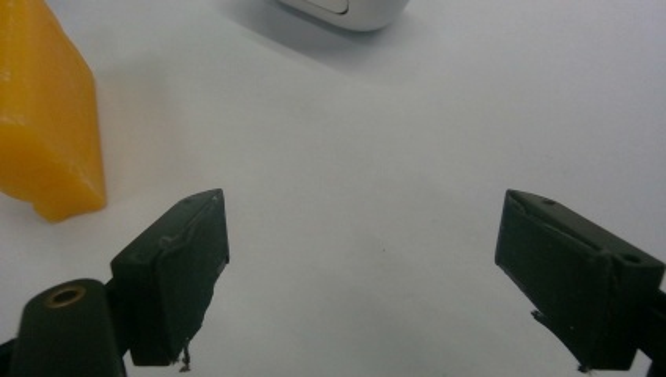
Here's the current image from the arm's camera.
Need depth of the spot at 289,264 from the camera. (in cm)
Close to 16.6 cm.
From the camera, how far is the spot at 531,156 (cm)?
Roughly 20.5 cm from the viewpoint.
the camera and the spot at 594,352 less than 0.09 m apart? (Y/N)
Y
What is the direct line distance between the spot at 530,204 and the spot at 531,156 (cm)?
Somewhere around 14.4 cm.
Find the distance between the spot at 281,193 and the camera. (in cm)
It's roughly 18.6 cm from the lens.
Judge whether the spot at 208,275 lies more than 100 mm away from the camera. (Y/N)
N
